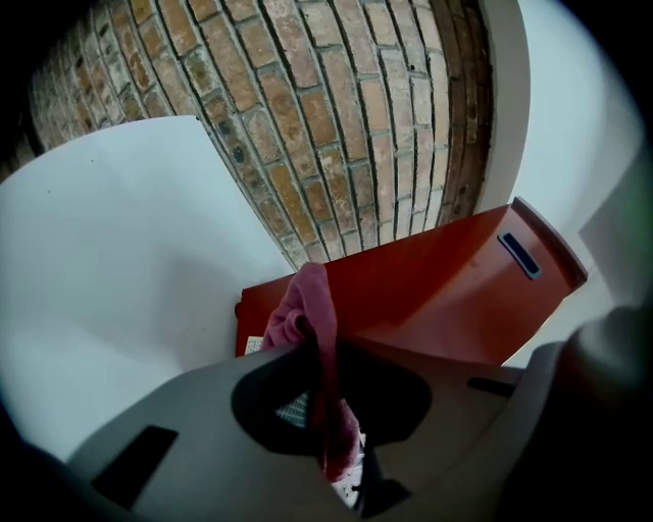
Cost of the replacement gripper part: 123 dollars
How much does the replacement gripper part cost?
123 dollars
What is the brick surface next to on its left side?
The brick surface is next to a white panel on its left.
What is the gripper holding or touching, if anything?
A pinkish-red cloth
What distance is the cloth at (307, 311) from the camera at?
around 10.1 centimeters
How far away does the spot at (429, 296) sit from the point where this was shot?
around 13.7 centimeters
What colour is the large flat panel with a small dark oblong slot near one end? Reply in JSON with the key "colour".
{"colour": "red"}
